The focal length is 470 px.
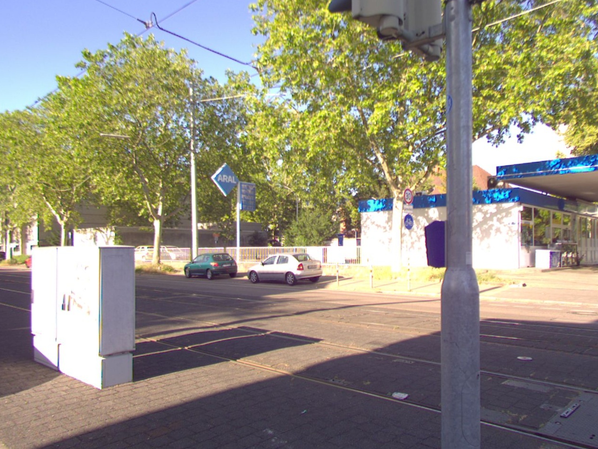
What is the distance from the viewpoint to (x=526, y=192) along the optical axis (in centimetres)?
2269

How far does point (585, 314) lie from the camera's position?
9743 millimetres

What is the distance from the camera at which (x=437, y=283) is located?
1901 centimetres

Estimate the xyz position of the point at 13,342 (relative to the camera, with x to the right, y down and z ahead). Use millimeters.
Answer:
(-4272, 1732, 7384)

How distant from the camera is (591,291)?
575 inches

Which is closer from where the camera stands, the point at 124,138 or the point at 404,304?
the point at 404,304

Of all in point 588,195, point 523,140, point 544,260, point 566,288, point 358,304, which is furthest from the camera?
point 588,195

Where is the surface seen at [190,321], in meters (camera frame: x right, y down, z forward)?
(-2.07, 1.81, 9.21)

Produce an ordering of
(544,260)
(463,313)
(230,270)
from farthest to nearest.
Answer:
(230,270)
(544,260)
(463,313)

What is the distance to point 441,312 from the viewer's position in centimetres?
989

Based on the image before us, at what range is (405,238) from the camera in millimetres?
26510

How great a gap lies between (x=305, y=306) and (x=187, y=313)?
8.92ft

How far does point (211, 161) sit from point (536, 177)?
66.4ft

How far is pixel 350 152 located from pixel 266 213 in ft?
127

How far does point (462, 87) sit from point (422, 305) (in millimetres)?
10725

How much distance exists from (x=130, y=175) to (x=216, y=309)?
2880 cm

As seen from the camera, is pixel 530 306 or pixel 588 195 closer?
pixel 530 306

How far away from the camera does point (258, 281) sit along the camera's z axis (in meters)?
22.9

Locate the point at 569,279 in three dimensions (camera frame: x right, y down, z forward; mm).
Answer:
(10708, 2101, 17959)

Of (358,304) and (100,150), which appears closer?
(358,304)

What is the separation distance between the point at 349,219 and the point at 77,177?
39.7 meters

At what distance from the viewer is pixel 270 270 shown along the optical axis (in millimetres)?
22340

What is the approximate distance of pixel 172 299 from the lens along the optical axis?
44.7ft
